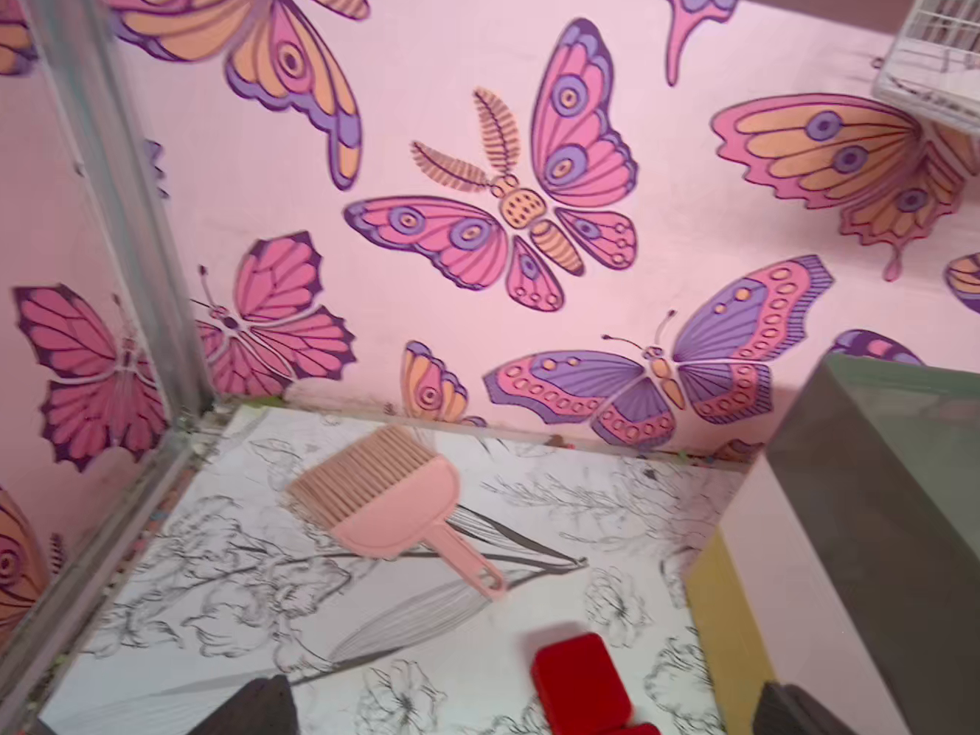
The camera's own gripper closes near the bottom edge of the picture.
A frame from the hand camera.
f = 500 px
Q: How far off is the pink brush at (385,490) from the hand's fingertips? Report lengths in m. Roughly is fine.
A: approx. 0.36 metres
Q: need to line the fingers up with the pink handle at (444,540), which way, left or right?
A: left
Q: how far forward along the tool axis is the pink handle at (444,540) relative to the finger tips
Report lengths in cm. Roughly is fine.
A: approx. 26 centimetres
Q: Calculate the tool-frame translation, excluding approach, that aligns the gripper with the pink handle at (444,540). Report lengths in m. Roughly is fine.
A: left 0.07 metres and down 0.17 metres
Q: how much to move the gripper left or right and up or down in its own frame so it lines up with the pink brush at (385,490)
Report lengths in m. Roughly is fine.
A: left 0.12 metres and down 0.15 metres
